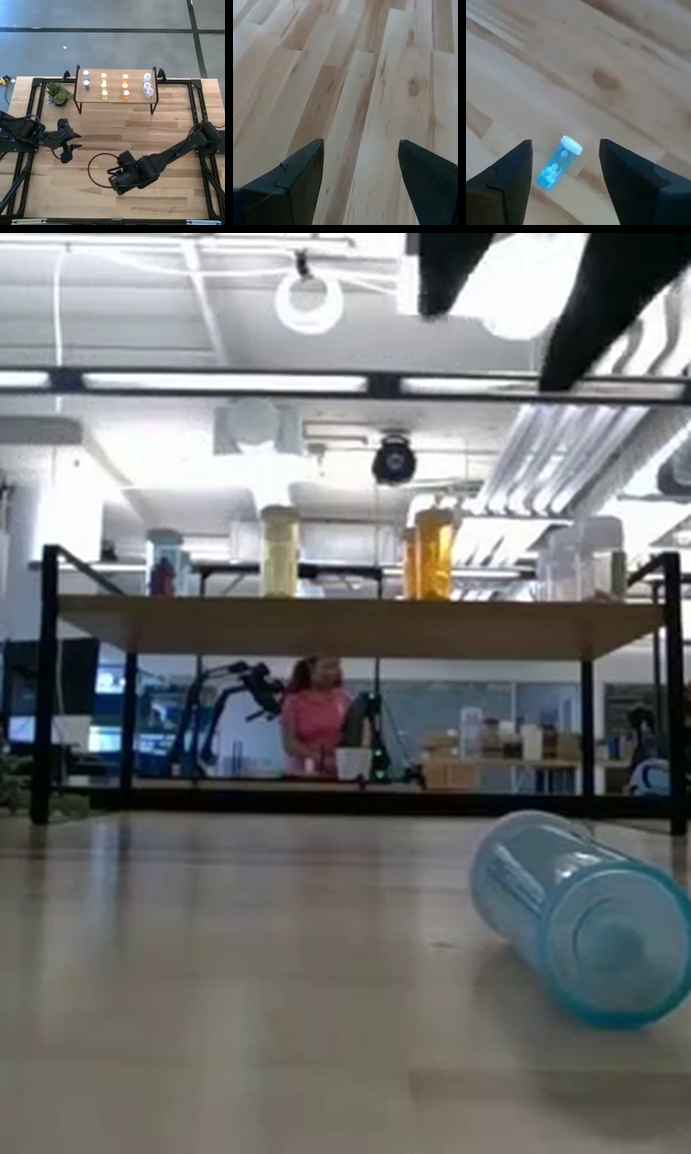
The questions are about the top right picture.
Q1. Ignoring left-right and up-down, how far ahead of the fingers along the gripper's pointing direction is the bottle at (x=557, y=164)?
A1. 0.11 m

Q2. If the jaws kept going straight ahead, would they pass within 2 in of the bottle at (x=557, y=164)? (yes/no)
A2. no

